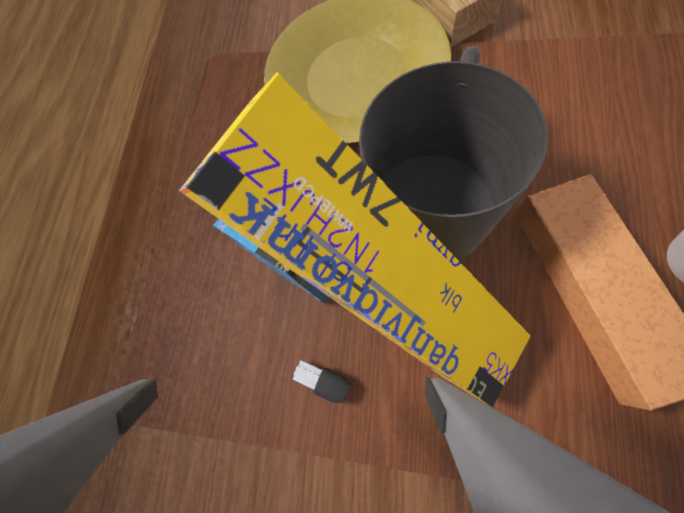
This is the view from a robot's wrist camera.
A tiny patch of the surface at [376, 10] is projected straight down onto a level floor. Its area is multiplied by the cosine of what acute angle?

approx. 21 degrees

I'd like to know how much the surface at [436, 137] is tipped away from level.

approx. 89 degrees

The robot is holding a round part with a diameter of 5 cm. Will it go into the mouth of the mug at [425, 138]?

yes

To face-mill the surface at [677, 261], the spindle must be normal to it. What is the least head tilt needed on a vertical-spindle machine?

approx. 75 degrees

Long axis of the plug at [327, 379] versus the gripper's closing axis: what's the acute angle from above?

approx. 23 degrees

